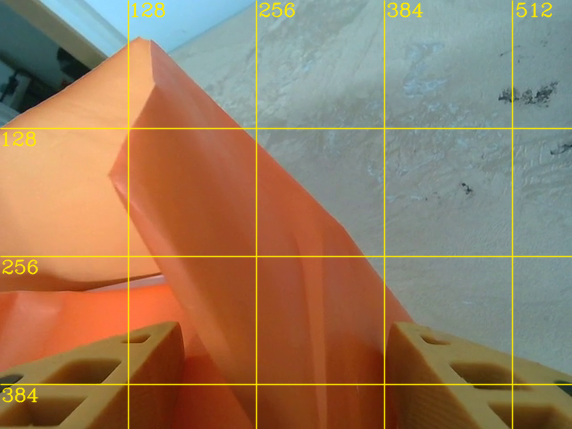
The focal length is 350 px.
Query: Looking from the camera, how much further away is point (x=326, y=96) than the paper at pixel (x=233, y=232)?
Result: My estimate is 9.8 inches.
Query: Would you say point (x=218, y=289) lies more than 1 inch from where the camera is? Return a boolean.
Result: true
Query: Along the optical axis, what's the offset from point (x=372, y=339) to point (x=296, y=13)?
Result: About 12.1 inches further away.
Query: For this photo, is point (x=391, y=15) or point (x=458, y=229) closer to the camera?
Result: The closer one is point (x=458, y=229).
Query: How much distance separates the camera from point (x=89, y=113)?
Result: Approximately 3.4 inches.
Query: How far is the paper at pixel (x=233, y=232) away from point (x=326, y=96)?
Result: Approximately 10.9 inches.
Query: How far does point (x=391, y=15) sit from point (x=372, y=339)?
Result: ~12.7 inches
